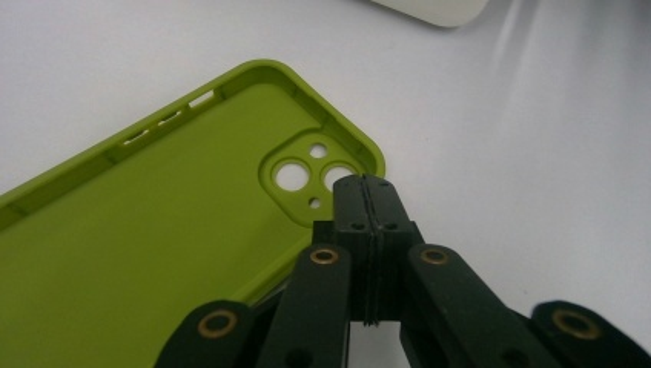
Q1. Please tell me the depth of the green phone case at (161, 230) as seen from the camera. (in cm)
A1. 11.2

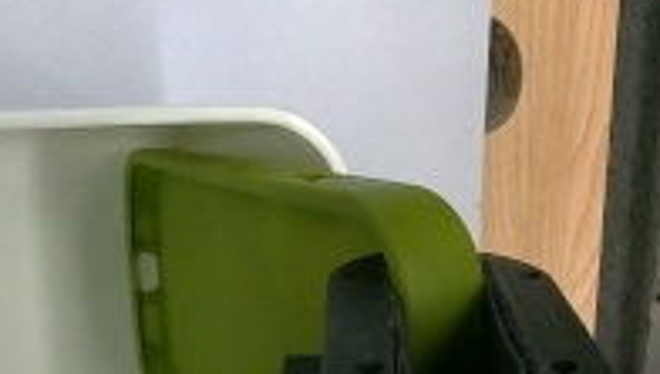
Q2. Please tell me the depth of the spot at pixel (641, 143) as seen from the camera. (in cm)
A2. 128.9

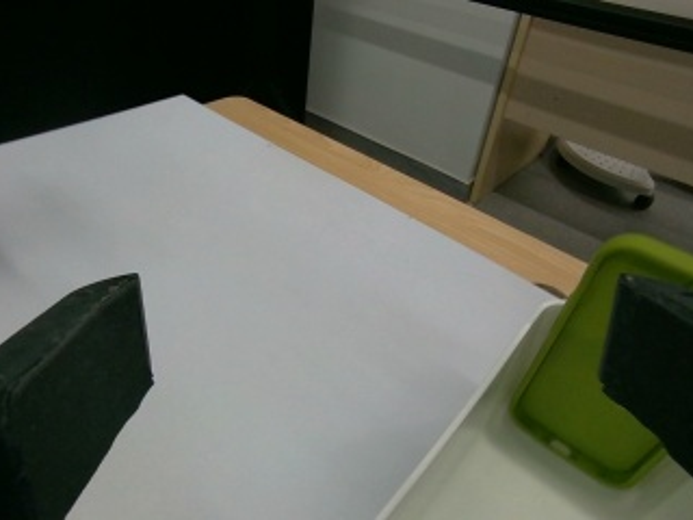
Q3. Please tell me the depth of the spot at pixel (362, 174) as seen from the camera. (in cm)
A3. 57.1

